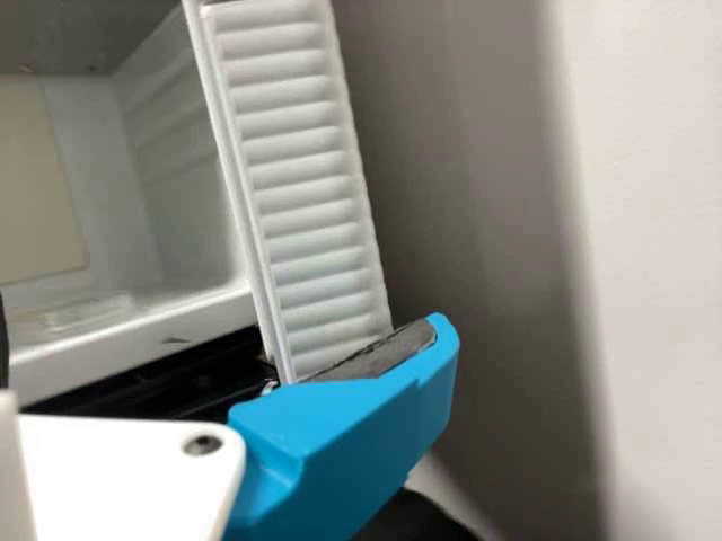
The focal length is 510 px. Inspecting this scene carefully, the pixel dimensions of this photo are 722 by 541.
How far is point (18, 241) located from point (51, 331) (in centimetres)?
23.6

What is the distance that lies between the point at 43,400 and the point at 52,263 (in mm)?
270

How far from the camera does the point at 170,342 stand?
1.323ft

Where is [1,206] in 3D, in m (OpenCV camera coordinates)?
(-0.388, -0.068, 0.551)

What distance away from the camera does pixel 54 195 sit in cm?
57.7

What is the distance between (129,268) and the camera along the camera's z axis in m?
0.615

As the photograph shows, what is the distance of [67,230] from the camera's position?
0.586m

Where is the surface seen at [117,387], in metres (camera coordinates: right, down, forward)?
(-0.186, 0.090, 0.392)

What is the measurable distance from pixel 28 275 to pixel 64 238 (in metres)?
0.055

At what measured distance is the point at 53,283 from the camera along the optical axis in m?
0.582

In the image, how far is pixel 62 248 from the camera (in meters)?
0.585

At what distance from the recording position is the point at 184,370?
40.6 centimetres

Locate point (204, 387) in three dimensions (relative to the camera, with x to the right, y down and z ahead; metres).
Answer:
(-0.125, 0.094, 0.410)

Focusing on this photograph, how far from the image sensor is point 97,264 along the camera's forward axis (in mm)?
600

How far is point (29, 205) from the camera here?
0.566 m
